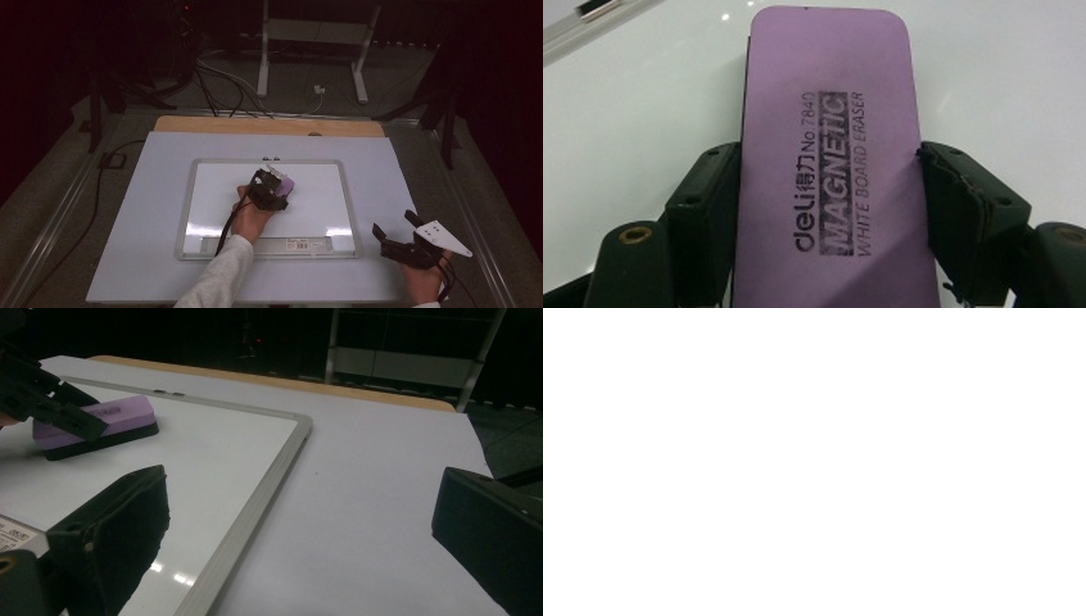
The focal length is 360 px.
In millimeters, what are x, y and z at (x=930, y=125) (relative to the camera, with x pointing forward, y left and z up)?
(134, -43, 10)

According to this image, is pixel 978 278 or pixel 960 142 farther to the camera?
pixel 960 142

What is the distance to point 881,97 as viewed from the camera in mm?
95

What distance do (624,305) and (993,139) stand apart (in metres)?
0.126

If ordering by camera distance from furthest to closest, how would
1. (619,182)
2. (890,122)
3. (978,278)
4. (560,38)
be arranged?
(560,38) → (619,182) → (890,122) → (978,278)

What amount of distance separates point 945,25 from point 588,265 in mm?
163

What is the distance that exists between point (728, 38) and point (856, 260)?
10.9 centimetres

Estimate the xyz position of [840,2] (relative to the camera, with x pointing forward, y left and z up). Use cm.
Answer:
(15.5, -1.1, 6.5)

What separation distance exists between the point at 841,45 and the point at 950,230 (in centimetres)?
5.6

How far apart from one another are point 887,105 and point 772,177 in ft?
0.117

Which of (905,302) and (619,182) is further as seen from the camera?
(619,182)

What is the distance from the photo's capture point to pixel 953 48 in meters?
0.146

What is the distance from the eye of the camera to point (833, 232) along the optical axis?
81mm

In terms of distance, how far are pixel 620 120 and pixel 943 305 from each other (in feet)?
0.429

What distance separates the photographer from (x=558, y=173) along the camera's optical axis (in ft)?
0.415

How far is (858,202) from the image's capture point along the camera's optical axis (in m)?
0.085

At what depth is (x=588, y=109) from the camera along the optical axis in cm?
13.6

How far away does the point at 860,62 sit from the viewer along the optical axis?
9.9 centimetres

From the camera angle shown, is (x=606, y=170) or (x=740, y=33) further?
(x=740, y=33)

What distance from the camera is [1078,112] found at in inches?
5.35

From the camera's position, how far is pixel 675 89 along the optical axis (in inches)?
5.48

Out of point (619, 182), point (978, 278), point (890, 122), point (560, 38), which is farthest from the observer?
point (560, 38)

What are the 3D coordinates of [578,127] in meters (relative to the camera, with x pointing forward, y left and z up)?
(0.133, 0.092, 0.010)
